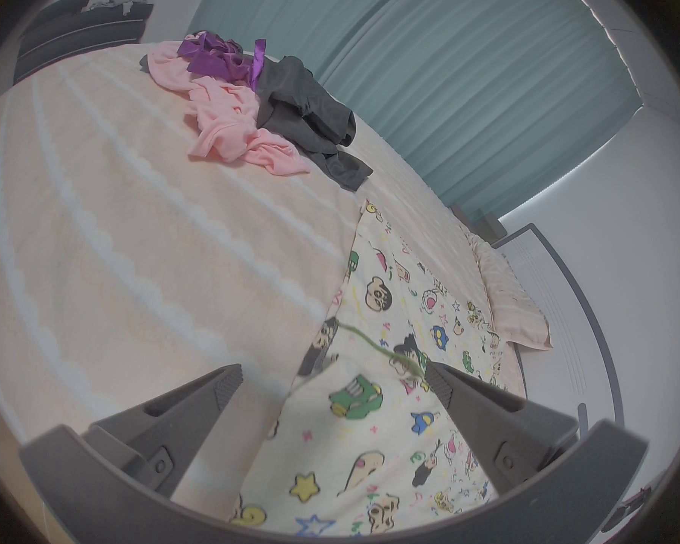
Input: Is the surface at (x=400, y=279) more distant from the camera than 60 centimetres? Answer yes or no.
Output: no
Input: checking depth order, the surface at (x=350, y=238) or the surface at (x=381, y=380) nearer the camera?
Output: The surface at (x=350, y=238) and the surface at (x=381, y=380) differ in depth, and the closer of them is the surface at (x=381, y=380).
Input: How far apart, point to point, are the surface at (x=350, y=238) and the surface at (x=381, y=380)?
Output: The distance of the surface at (x=350, y=238) from the surface at (x=381, y=380) is about 18 centimetres.
